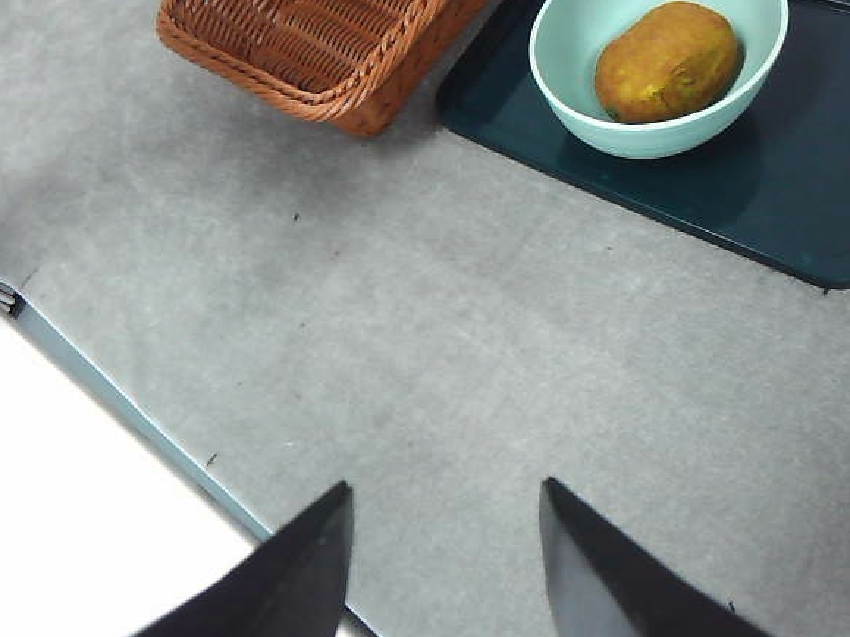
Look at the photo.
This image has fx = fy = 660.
For the fingertips to be even with the teal-green bowl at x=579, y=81, the arm must advance 29.2 cm.
To center on the glossy black tray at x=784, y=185, the arm must translate right.
Only counting the approach direction, the orange-brown fruit is forward of the fingertip plane by 24.8 cm.
Measured sideways from the fingers, the position of the brown wicker basket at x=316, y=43 is 8.8 cm left.
The approach depth from the fingertips to the glossy black tray is about 23.4 cm.
I need to move sideways to line up with the orange-brown fruit, and the move is 10.9 cm right.
The gripper's remaining advance to be level with the brown wicker basket is 40.2 cm.
To grasp the teal-green bowl, the jaws have to slide right.
